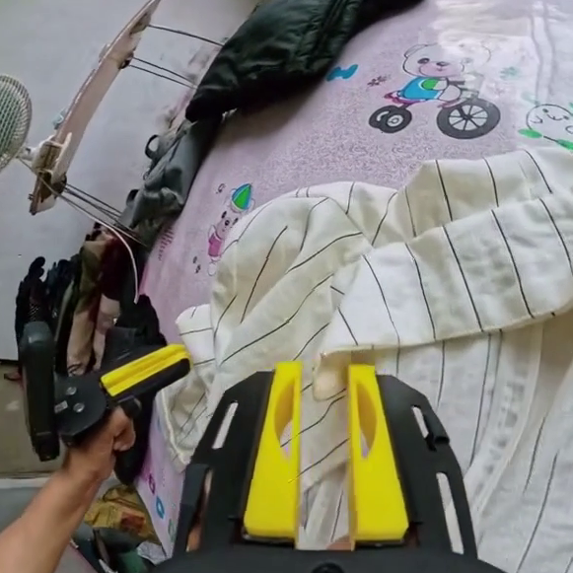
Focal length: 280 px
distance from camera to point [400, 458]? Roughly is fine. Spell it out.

sixty-two millimetres

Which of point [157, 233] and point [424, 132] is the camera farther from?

point [157, 233]

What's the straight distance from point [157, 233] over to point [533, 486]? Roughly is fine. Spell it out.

seven hundred forty-two millimetres

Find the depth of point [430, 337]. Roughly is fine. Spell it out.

one hundred twenty-four millimetres

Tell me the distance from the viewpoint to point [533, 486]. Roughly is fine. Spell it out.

seventy-three millimetres

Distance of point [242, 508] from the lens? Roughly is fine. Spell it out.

fifty-two millimetres

